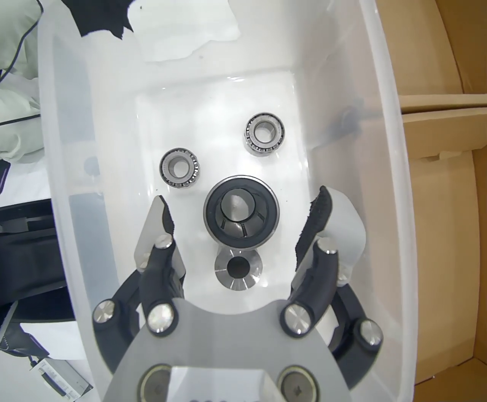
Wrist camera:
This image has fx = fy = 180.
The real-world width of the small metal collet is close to 4 cm.
